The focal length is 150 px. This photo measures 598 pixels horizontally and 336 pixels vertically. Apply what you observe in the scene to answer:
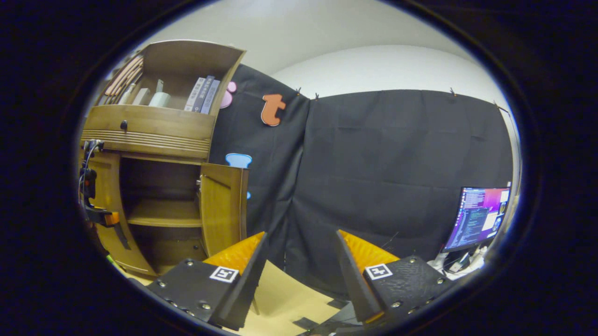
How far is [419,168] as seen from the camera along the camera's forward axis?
23.64 inches

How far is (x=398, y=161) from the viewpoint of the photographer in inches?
26.99

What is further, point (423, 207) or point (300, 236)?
point (300, 236)

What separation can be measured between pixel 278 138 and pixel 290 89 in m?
0.587

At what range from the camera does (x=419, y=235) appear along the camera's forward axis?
0.522m

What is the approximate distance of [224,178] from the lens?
22.4cm

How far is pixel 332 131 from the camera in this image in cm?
101.9

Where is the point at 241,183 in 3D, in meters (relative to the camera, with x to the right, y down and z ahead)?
(-0.078, 0.018, 0.189)

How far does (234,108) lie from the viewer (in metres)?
0.872

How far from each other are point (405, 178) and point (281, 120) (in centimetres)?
98.8

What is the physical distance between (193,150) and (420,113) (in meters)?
1.120

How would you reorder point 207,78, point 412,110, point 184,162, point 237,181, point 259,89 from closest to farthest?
1. point 237,181
2. point 184,162
3. point 207,78
4. point 412,110
5. point 259,89

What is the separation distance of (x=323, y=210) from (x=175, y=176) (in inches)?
35.11

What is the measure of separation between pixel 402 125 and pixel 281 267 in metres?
1.562

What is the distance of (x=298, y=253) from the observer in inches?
41.78

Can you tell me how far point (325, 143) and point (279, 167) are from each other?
0.387 meters

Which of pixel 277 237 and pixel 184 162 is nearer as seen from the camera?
pixel 184 162

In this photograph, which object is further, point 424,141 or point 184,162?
point 424,141

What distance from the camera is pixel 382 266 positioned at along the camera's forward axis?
6.2 cm

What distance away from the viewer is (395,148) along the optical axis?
0.710m

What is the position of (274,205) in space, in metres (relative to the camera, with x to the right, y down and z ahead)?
(-0.197, 0.298, 1.110)

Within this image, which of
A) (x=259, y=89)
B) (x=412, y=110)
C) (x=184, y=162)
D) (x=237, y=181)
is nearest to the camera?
(x=237, y=181)

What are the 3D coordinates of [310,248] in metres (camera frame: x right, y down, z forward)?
(0.079, 0.645, 0.962)
